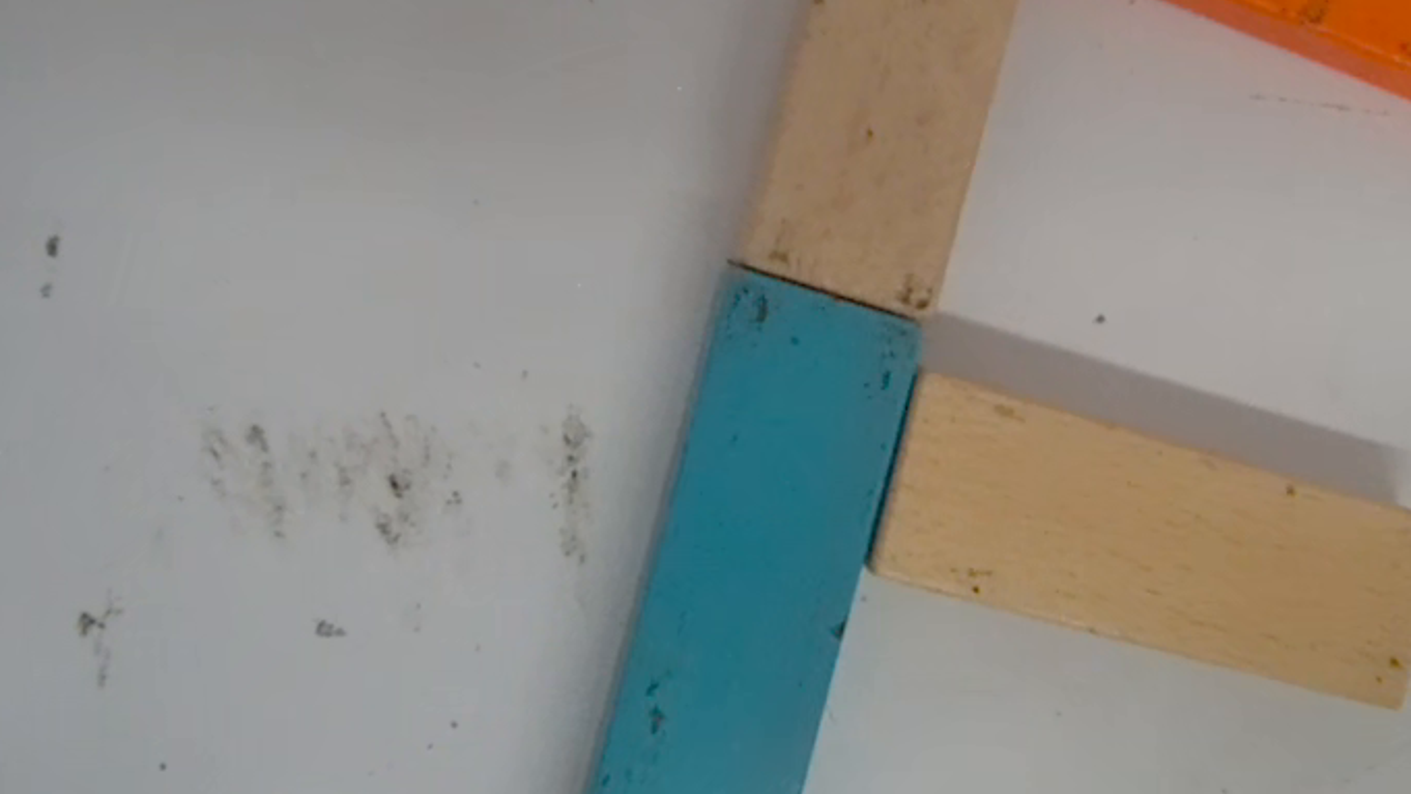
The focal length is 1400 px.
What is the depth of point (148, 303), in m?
0.192
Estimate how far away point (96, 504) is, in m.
0.192
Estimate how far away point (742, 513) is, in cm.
19.6
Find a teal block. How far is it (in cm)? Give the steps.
Pixel: (802, 370)
Edges: (643, 595), (837, 647)
Size in the image = √((837 − 643)² + (647 − 595)²) = 201 px
True size ≈ 2.8 cm
Depth = focal length × true size / size in the image = 1400 × 2.8 / 201 = 19.5 cm
